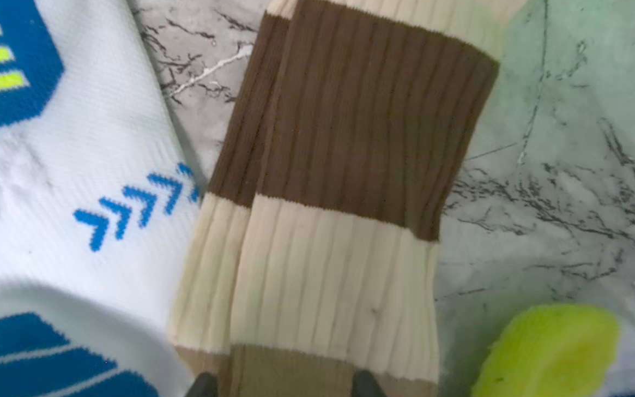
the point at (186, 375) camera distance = 11.8 centimetres
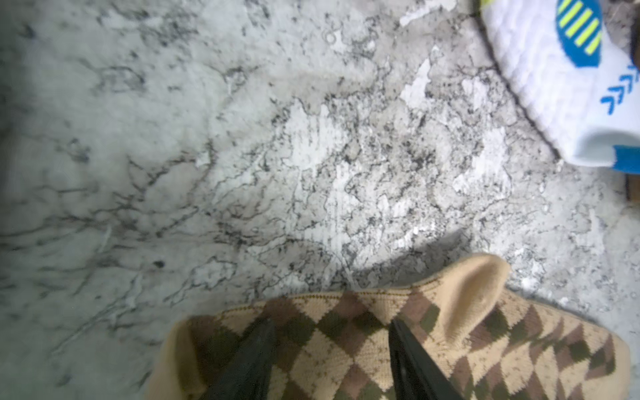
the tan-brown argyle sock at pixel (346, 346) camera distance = 9.7 centimetres
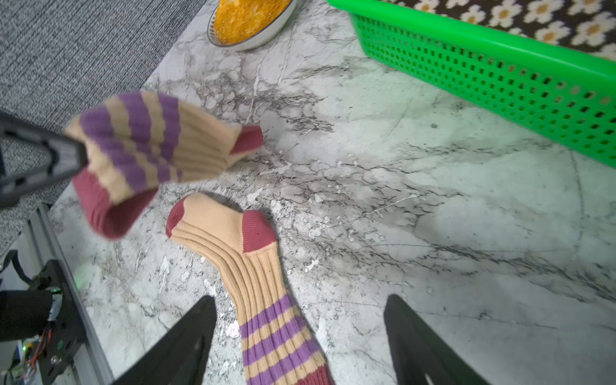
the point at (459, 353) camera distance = 16.3 centimetres
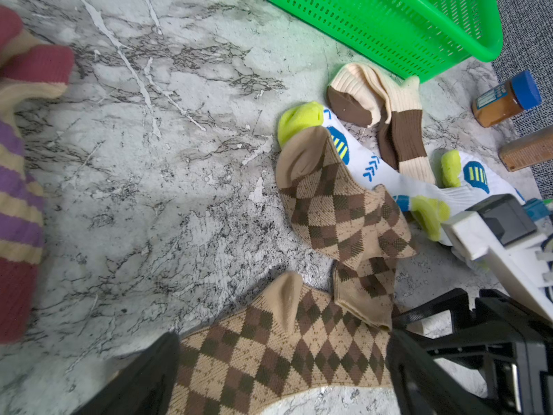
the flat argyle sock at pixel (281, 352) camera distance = 19.3 centimetres
